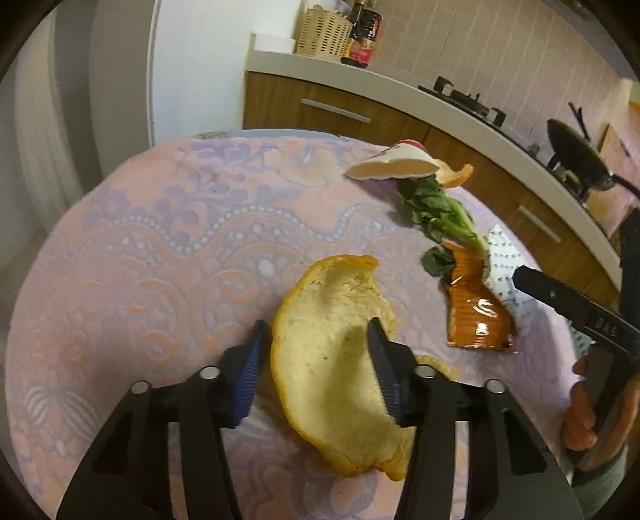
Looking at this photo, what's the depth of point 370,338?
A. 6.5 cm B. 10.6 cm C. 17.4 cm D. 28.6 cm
B
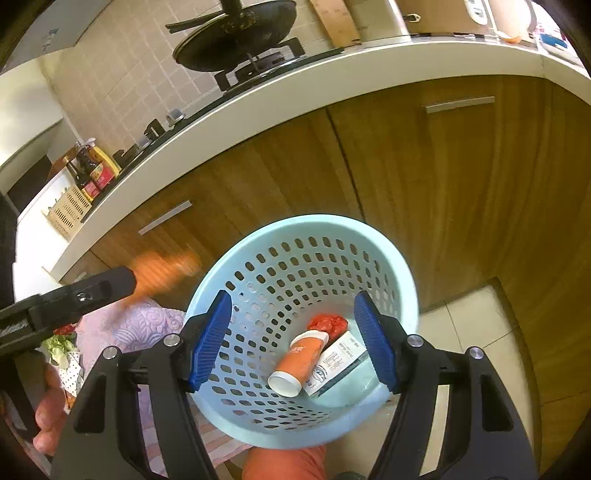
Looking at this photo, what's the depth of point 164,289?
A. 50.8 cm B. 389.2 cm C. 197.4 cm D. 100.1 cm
A
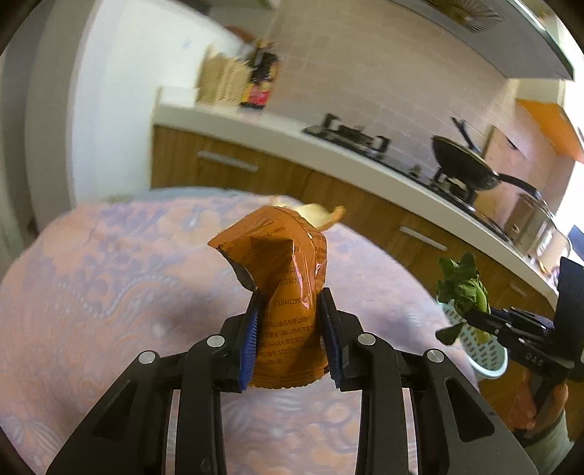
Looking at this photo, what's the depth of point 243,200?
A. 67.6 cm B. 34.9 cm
B
